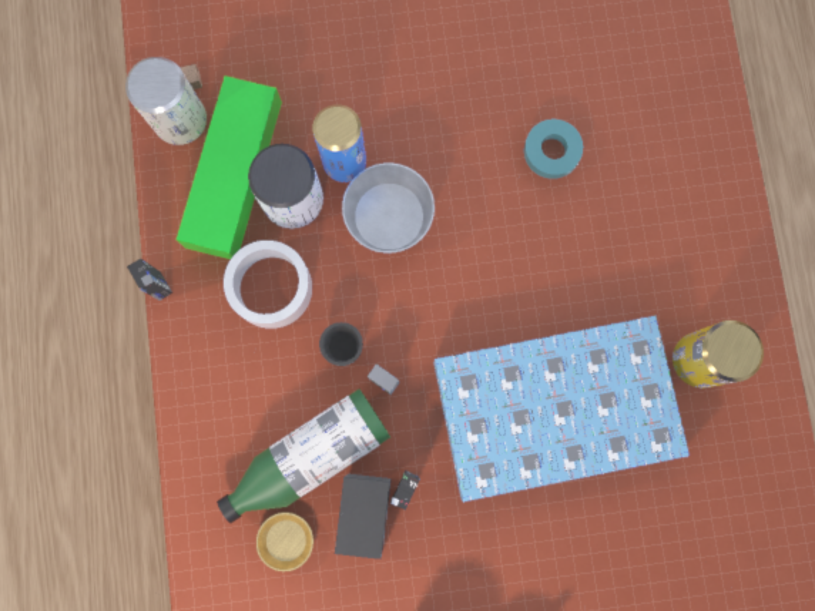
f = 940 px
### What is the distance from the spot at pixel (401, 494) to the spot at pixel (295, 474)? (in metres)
0.12

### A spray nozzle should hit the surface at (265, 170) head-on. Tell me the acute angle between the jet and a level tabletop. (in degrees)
90

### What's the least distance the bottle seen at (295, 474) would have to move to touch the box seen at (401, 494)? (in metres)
0.04

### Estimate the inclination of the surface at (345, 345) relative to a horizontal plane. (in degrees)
1

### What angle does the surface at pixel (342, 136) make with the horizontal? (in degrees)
1

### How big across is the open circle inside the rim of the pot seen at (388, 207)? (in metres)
0.10

